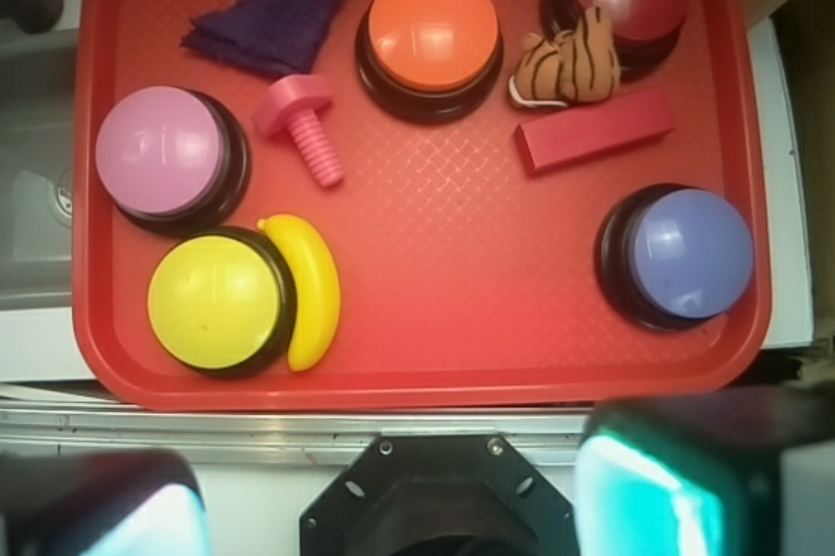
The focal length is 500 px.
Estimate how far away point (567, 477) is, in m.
0.282
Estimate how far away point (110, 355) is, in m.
0.272
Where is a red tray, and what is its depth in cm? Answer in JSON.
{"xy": [451, 325], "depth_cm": 28.9}
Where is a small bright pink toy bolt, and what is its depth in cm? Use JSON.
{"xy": [305, 122], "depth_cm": 27.1}
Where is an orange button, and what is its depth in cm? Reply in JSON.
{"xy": [429, 33], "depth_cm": 26.0}
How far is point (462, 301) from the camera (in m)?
0.290
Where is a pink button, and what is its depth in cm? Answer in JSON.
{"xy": [168, 153], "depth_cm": 26.0}
